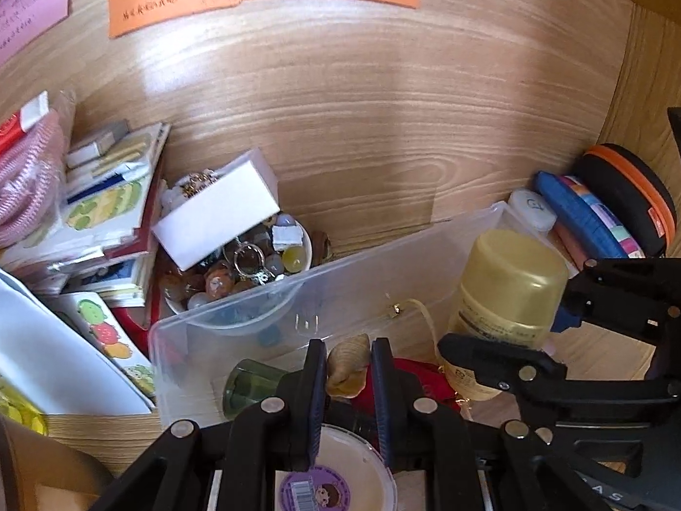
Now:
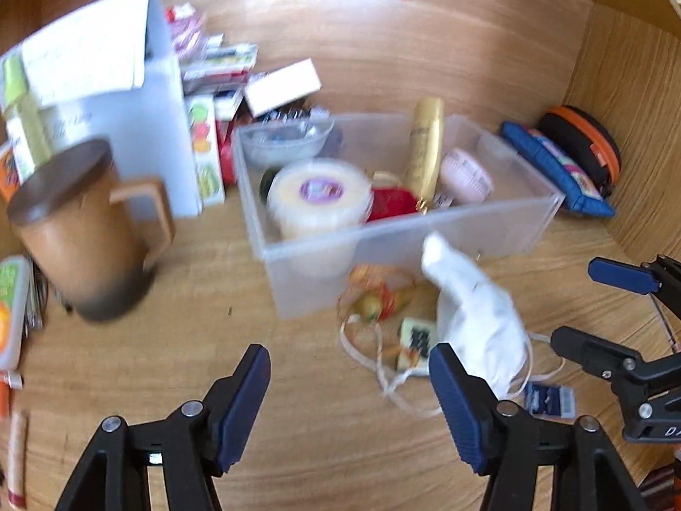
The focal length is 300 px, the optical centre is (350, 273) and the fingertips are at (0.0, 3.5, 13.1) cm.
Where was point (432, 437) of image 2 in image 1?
out of view
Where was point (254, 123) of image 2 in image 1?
[186, 287]
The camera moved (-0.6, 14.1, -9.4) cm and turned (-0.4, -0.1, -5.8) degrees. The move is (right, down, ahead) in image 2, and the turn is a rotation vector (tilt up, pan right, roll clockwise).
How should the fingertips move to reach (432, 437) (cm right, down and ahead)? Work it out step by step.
In image 1: out of view, so can't triangulate
Depth by eye ≈ 15.5 cm
Right of the camera ≈ 4.9 cm
Down from the camera ≈ 9.8 cm
From the fingertips = (right, down, depth) − fingertips = (4.9, 9.8, 15.5) − (0.0, 3.5, 13.1) = (4.9, 6.3, 2.4) cm
Between the fingers? no
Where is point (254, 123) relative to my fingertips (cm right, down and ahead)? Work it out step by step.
In image 1: (186, 287)
Lens distortion: too large to triangulate
Depth by eye ≈ 26.4 cm
Right of the camera ≈ -9.7 cm
Down from the camera ≈ -15.1 cm
From the fingertips = (right, down, depth) − fingertips = (-9.7, -15.1, 26.4) − (0.0, 3.5, 13.1) = (-9.7, -18.6, 13.3) cm
Between the fingers? no
